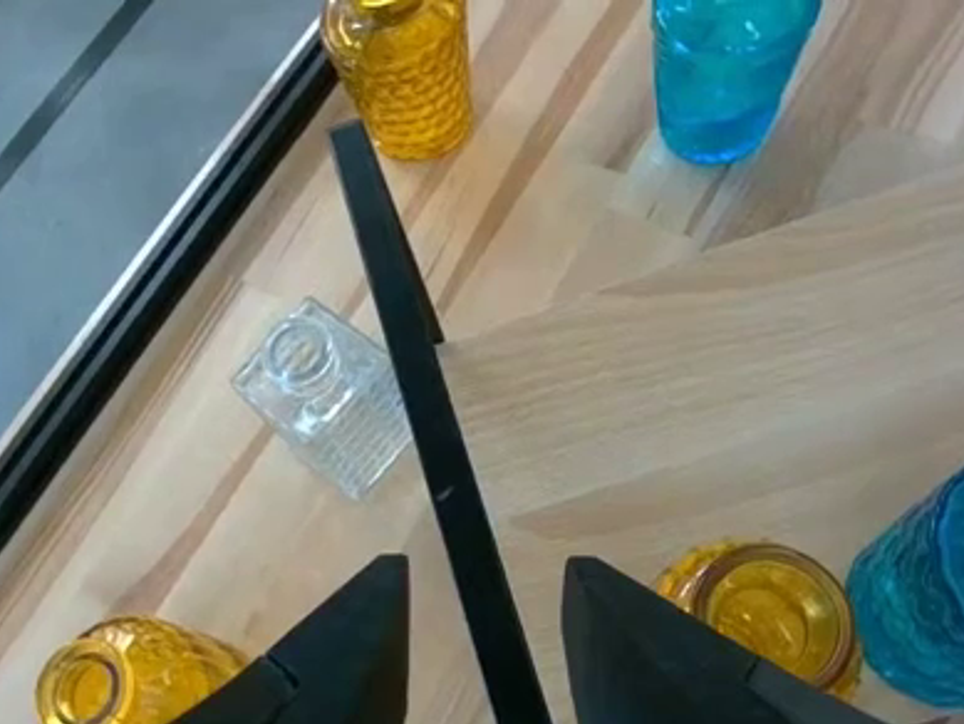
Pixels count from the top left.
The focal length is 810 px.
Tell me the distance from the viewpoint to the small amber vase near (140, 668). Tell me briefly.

The depth of the small amber vase near (140, 668) is 0.282 meters.

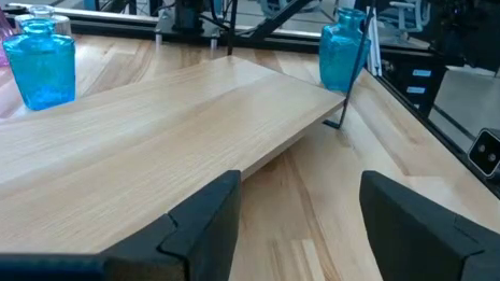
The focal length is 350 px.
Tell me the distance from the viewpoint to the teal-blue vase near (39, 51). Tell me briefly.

The depth of the teal-blue vase near (39, 51) is 0.374 meters.

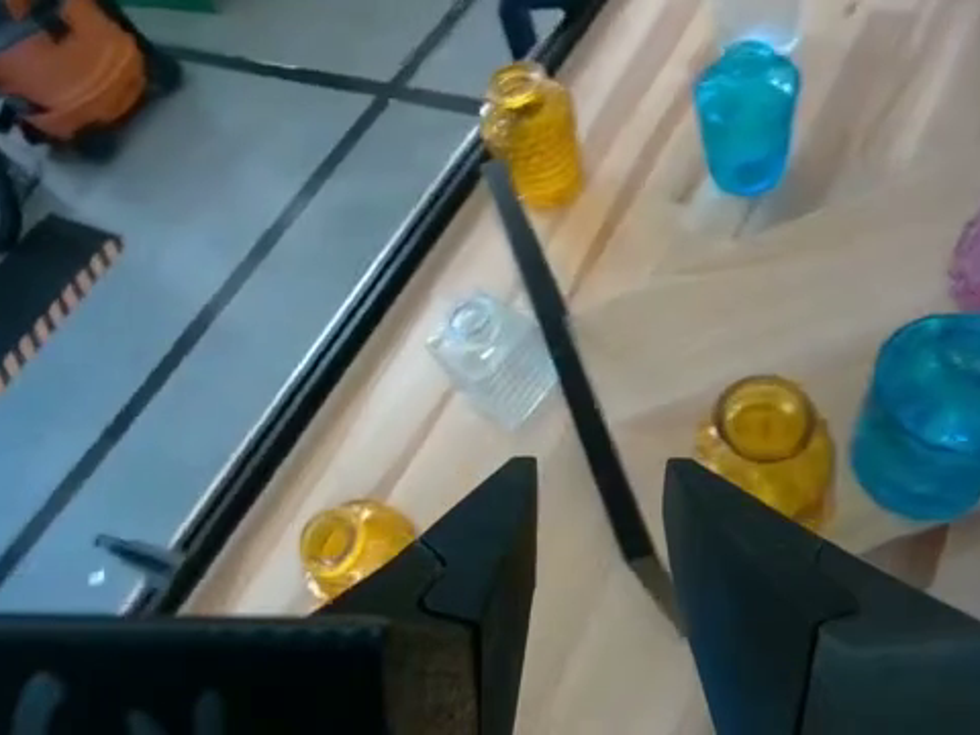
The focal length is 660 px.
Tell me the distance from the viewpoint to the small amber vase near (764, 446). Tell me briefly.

The depth of the small amber vase near (764, 446) is 0.240 meters.

